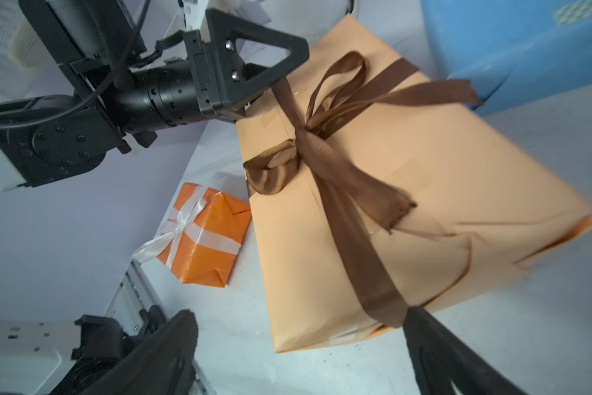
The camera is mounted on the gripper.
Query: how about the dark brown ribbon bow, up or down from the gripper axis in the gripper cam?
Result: up
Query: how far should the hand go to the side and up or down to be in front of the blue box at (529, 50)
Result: 178mm right and 104mm up
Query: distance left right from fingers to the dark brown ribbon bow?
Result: 21mm left
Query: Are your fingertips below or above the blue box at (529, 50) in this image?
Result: below
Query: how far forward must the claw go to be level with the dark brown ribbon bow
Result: 100mm
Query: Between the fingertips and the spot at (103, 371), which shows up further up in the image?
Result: the fingertips
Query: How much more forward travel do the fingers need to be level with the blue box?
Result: 138mm
